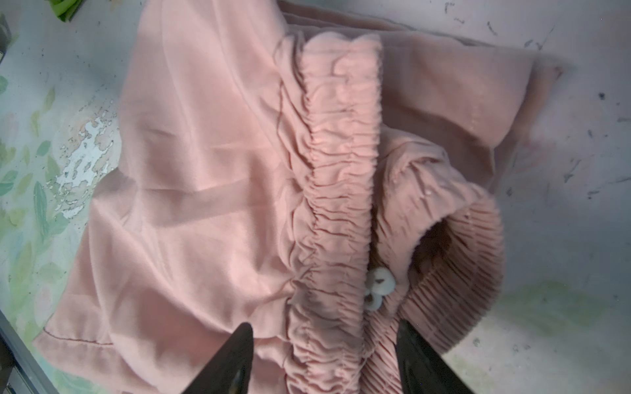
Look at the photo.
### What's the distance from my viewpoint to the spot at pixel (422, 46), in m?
0.125

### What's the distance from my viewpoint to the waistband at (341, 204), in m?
0.093

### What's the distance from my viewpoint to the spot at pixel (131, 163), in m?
0.142

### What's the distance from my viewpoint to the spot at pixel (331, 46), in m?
0.082

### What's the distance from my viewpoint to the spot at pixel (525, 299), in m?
0.130

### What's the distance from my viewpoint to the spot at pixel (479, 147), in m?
0.125

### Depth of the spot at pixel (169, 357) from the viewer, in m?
0.130

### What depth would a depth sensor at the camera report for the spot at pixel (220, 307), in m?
0.129

